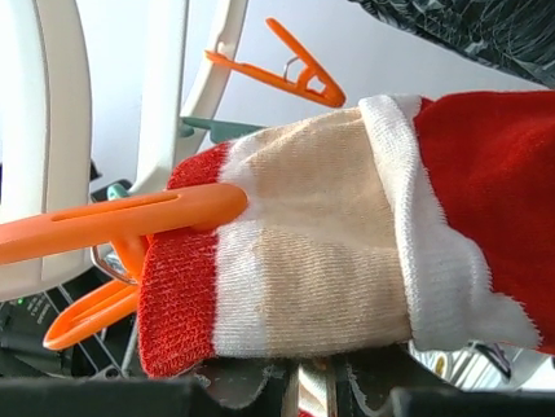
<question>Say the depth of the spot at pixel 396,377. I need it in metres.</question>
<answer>Looks like 0.075 metres.</answer>
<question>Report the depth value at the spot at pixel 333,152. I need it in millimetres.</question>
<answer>106 millimetres, roughly.</answer>
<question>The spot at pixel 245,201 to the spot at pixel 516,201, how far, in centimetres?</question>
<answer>approx 5.4 centimetres</answer>
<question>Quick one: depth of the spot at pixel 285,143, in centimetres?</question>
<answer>The spot at pixel 285,143 sits about 10.6 centimetres away.</answer>
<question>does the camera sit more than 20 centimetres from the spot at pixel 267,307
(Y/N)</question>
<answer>N.</answer>
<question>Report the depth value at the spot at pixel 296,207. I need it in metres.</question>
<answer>Maybe 0.101 metres.</answer>
